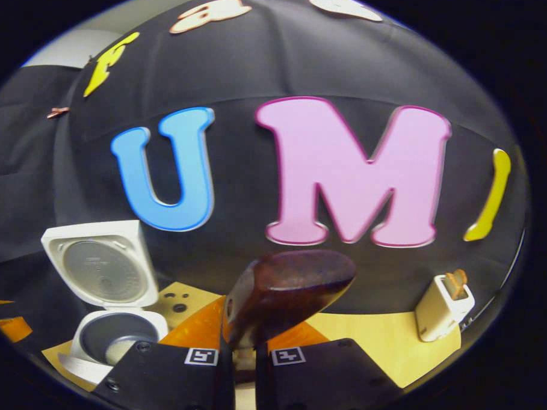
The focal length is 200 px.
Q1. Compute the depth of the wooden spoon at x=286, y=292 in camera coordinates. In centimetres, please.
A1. 4.9 centimetres

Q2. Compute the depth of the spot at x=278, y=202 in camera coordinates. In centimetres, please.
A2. 35.2 centimetres

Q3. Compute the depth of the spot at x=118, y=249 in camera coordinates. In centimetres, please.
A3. 25.0 centimetres

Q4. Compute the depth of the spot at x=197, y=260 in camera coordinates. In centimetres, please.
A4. 49.3 centimetres

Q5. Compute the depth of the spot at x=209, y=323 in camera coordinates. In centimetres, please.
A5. 8.8 centimetres

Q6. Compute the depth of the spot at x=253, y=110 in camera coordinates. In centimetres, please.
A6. 29.5 centimetres

